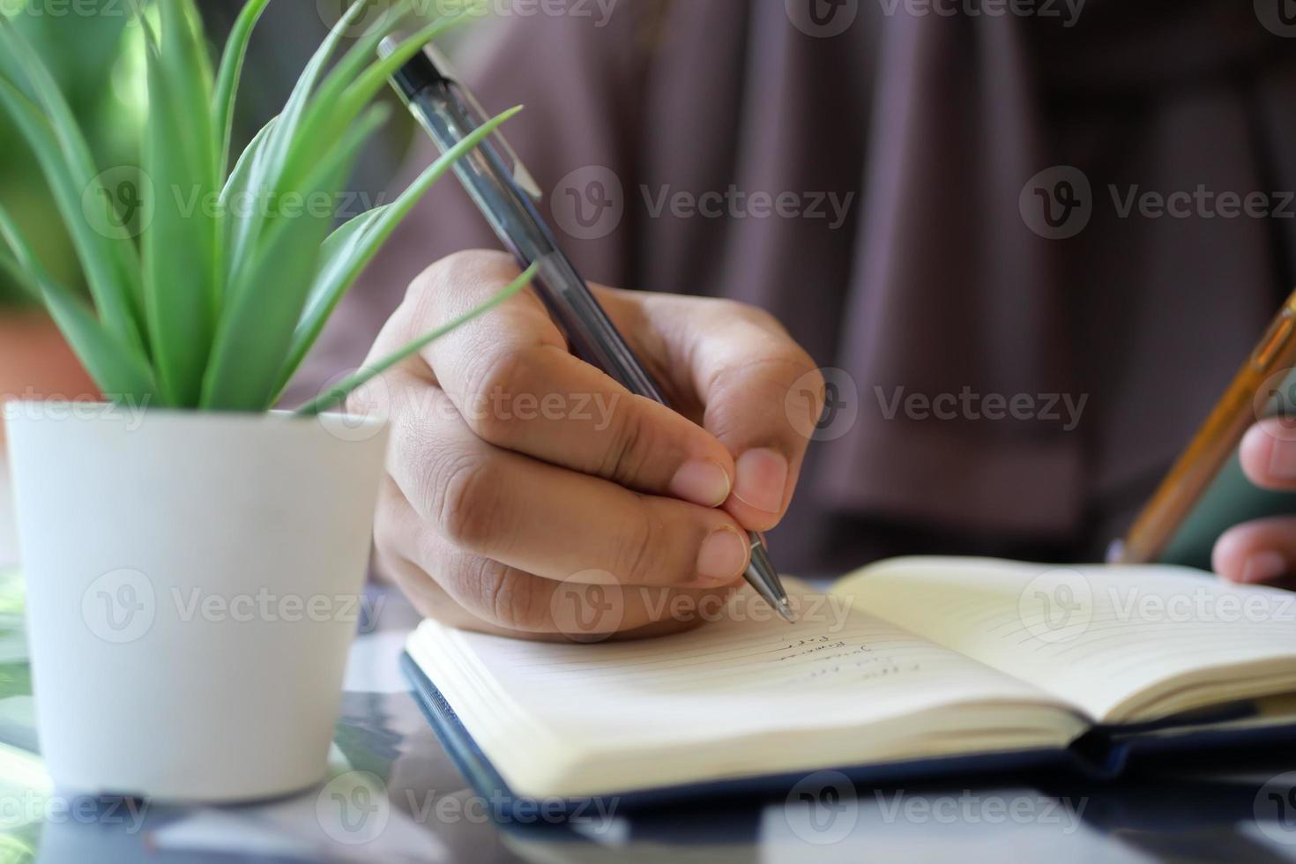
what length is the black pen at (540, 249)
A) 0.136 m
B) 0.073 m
A
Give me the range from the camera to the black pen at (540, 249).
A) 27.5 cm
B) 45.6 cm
A
